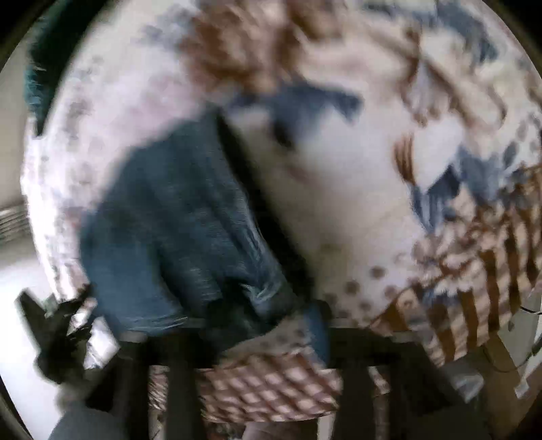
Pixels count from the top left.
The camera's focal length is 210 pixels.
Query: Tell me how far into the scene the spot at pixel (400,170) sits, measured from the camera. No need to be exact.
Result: From the viewpoint of this photo, the spot at pixel (400,170) is 12 cm away.
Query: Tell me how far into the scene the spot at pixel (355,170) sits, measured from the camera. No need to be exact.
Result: From the viewpoint of this photo, the spot at pixel (355,170) is 12 cm away.
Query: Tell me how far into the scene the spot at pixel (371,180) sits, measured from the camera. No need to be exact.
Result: From the viewpoint of this photo, the spot at pixel (371,180) is 12 cm away.
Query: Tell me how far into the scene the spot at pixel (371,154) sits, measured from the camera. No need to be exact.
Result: From the viewpoint of this photo, the spot at pixel (371,154) is 12 cm away.
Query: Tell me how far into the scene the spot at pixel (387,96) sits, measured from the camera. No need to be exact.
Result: From the viewpoint of this photo, the spot at pixel (387,96) is 11 cm away.
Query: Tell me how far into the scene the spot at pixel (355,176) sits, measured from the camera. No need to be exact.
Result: From the viewpoint of this photo, the spot at pixel (355,176) is 12 cm away.
